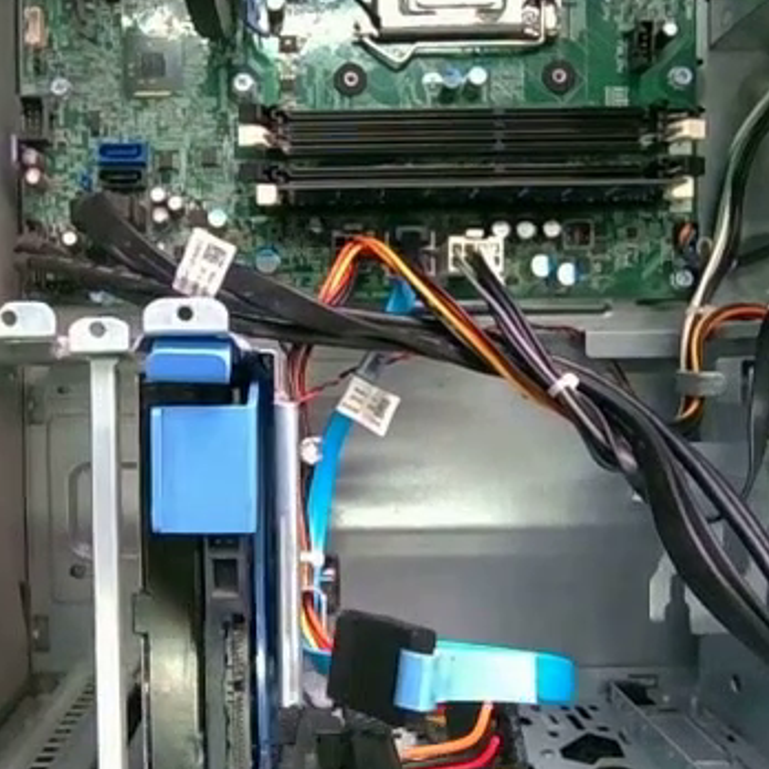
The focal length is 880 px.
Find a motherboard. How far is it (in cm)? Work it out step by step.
Pixel: (434, 58)
Edge pixels: (20, 80), (697, 80)
Size in pixels = 697 - 20 = 677 px
Actual size ~ 24.3 cm
Depth = focal length * actual size / size in pixels = 880 * 24.3 / 677 = 31.6 cm
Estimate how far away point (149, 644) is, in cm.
18.4
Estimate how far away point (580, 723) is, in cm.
30.8
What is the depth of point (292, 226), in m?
0.314
